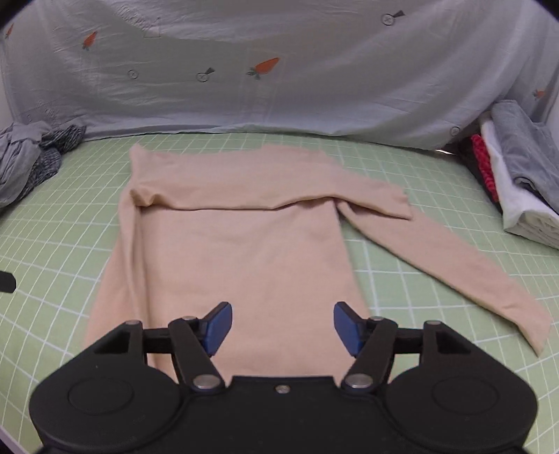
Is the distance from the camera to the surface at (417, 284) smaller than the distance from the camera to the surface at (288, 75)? yes
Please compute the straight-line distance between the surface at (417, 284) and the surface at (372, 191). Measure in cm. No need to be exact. 16 cm
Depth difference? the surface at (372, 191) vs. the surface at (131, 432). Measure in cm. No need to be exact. 33 cm
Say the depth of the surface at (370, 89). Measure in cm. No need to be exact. 46 cm
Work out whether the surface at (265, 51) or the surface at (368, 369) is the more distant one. the surface at (265, 51)
